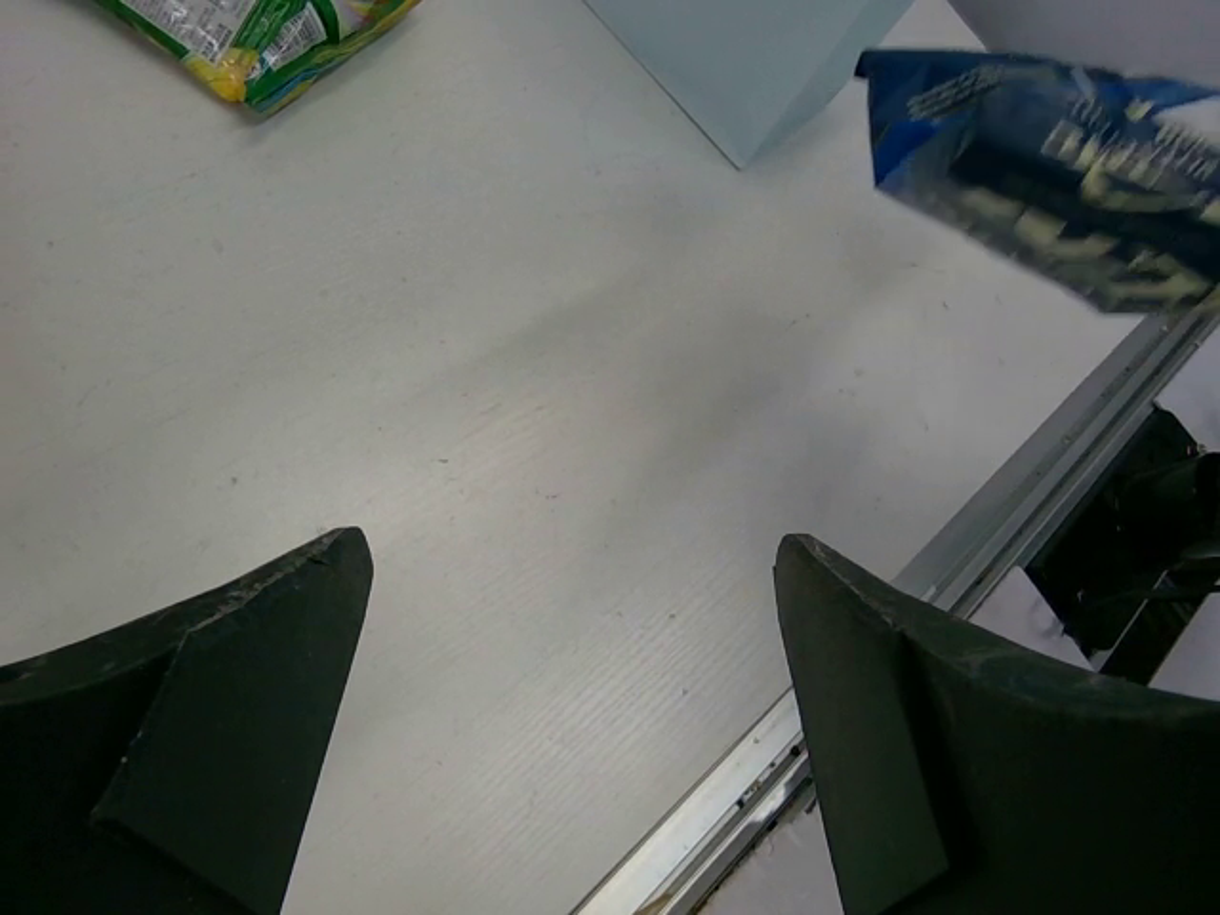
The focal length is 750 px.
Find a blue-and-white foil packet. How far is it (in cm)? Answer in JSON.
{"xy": [1081, 170], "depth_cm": 22.2}
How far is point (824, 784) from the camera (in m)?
0.117
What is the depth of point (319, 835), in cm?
30.7
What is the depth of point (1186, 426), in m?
0.554
